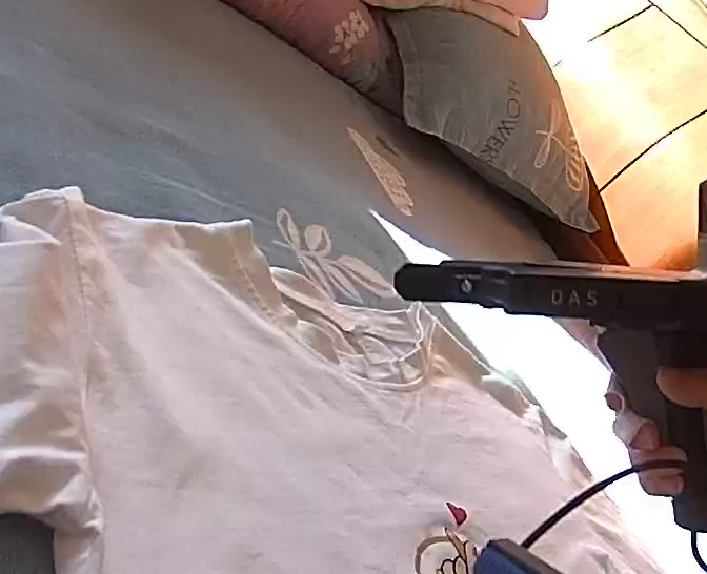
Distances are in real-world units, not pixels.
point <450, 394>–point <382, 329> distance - 6.8 cm
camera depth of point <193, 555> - 25.5 cm
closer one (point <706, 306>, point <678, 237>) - point <706, 306>
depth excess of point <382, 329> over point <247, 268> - 7.9 cm
